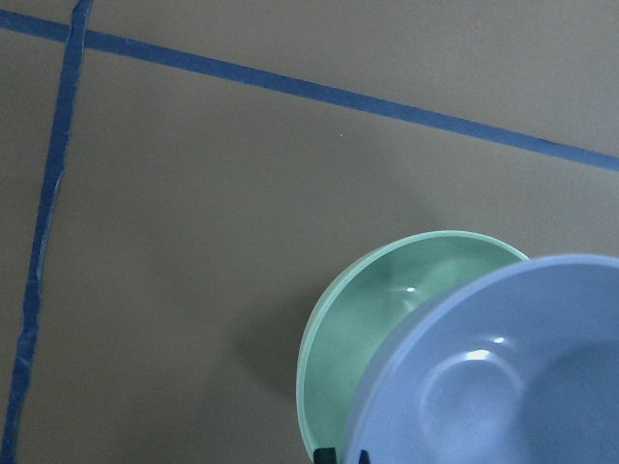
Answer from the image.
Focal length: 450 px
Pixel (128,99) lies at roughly 10 inches from the camera.
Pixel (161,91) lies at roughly 10 inches from the camera.
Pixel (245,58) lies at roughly 10 inches from the camera.
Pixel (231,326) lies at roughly 10 inches from the camera.
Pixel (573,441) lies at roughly 8 inches from the camera.
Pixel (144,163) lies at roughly 10 inches from the camera.
